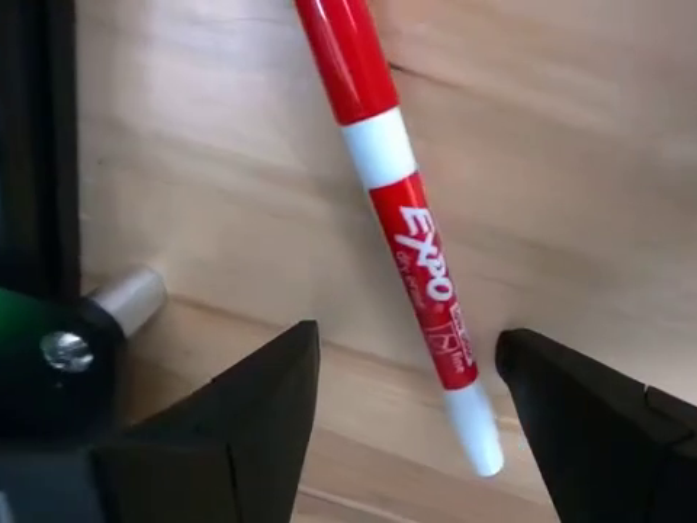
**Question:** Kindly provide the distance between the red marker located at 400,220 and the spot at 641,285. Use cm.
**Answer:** Roughly 4.4 centimetres in a straight line.

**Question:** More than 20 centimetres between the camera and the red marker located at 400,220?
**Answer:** No

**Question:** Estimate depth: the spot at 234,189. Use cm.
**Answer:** It's 9.1 centimetres away.

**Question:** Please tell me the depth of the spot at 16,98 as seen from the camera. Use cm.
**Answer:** 8.1 centimetres or so.

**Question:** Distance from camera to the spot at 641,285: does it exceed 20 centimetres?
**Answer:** No

